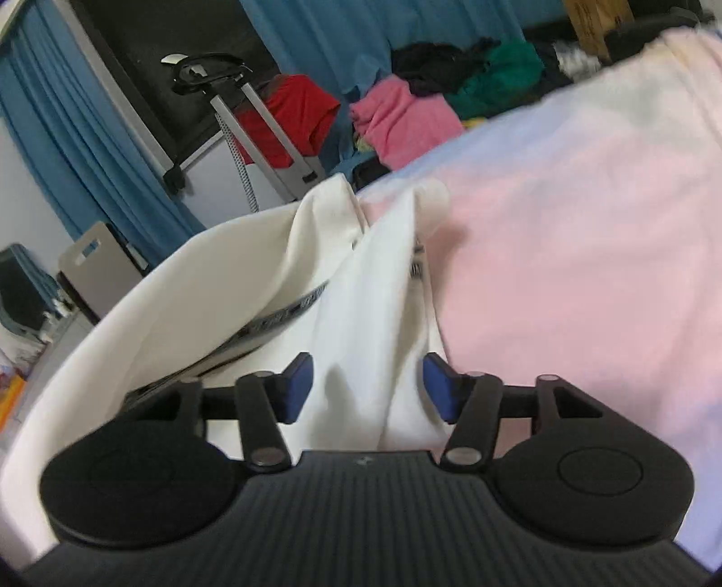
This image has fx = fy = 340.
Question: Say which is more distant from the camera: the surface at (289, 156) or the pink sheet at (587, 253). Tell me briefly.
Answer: My answer is the surface at (289, 156).

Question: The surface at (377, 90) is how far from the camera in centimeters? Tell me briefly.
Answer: Looks like 105.9 cm.

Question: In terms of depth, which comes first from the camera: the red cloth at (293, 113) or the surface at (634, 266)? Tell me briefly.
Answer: The closer one is the surface at (634, 266).

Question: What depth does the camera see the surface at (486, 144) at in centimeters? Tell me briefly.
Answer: It's 34.0 cm away.

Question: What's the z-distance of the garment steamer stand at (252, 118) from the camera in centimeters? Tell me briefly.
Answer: 94.9 cm, roughly.

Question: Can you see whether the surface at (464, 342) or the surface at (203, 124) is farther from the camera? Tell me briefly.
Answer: The surface at (203, 124) is farther.

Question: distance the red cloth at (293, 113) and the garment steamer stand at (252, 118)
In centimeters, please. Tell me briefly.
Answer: ~14.0 cm

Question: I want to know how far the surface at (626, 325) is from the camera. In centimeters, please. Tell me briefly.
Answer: About 14.3 cm.

